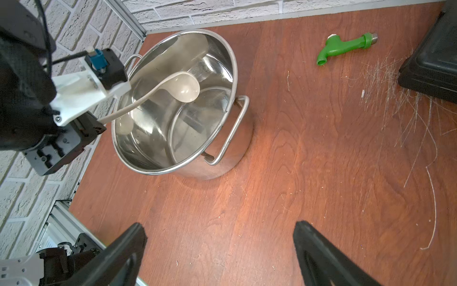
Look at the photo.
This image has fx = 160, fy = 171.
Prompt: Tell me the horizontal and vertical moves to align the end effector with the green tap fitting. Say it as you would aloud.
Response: Right: twenty-five centimetres and up: ten centimetres.

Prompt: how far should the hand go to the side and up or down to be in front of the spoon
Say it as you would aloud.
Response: Left: nine centimetres and up: three centimetres.

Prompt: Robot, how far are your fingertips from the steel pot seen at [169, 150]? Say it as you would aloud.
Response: Thirty-eight centimetres.

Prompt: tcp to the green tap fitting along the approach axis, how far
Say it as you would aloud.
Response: Thirty-four centimetres.

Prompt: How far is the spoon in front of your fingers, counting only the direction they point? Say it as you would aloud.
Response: Thirty-one centimetres.

